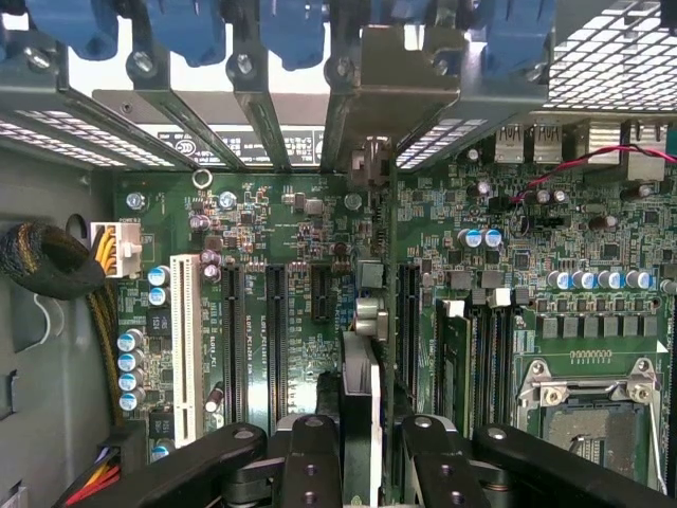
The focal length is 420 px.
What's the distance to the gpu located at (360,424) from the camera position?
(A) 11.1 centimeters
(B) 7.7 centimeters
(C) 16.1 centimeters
A
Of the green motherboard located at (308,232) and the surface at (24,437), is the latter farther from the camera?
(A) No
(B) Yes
A
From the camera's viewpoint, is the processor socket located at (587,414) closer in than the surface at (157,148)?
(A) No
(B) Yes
A
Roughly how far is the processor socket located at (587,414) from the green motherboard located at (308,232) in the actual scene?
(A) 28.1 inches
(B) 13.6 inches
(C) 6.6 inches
C
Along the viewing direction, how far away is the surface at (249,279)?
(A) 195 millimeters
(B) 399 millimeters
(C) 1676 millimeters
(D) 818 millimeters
A
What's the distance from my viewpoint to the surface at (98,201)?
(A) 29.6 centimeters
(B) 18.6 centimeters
B
